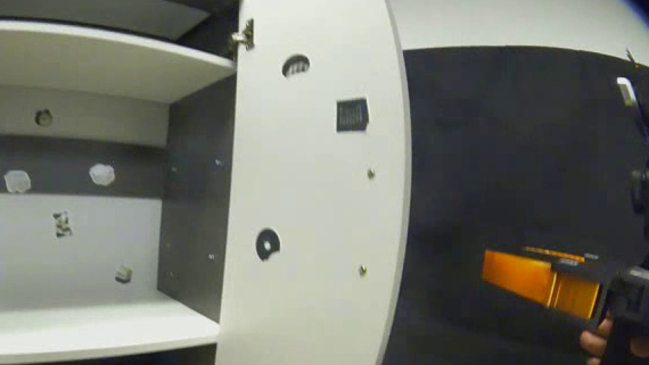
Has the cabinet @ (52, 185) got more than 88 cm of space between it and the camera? no
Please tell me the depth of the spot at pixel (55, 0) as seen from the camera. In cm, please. roughly 45.1 cm
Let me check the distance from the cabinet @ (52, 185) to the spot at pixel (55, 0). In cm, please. roughly 40.6 cm
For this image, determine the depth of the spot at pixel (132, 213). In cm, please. roughly 61.3 cm
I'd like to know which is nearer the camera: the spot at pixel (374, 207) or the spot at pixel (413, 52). the spot at pixel (374, 207)
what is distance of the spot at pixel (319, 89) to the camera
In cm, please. roughly 39.4 cm
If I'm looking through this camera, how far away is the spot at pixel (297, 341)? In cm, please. roughly 34.4 cm
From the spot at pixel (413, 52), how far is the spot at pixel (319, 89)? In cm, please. roughly 124.7 cm
